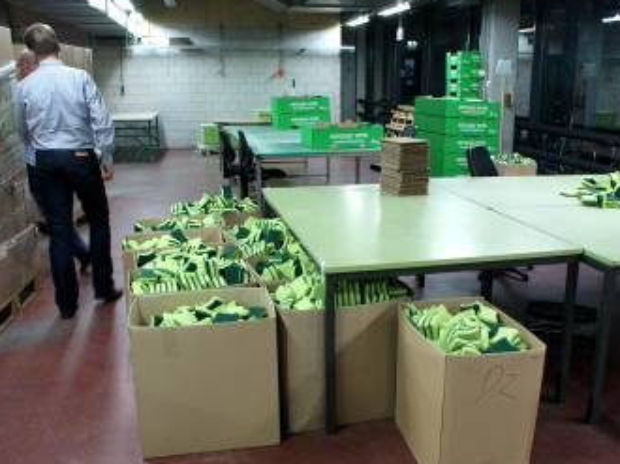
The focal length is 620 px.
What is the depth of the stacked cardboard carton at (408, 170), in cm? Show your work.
Opposite edges: (404, 137), (404, 195)
True span ~ 35.5 cm
Span in the image = 195 - 137 = 58 px
Distance = focal length * true span / span in the image = 620 * 35.5 / 58 = 379.5 cm
